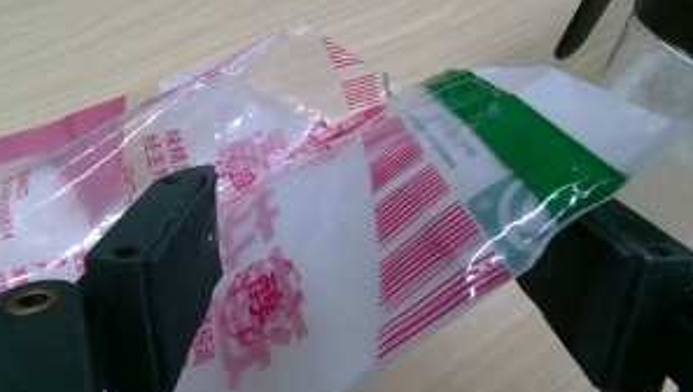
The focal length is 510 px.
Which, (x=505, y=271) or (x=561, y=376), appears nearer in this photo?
(x=505, y=271)

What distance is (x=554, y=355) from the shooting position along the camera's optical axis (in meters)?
0.161

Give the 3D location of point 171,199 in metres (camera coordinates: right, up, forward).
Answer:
(-0.030, -0.001, 0.087)

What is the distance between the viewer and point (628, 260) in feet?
0.233

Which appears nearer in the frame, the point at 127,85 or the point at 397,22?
the point at 127,85

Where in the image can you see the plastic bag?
(309, 227)

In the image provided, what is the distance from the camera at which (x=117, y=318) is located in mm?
70

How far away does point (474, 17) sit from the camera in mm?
288

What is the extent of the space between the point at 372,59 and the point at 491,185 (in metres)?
0.193

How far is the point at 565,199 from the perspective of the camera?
0.075 m

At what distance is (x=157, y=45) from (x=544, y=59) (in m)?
0.202

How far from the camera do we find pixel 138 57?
258 millimetres

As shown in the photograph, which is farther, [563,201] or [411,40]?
[411,40]

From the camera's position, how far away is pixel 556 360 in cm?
16.0

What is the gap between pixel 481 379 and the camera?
0.156m

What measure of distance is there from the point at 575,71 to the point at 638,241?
0.680ft

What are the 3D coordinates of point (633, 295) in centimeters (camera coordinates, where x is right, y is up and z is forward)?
(4.0, -1.4, 7.1)
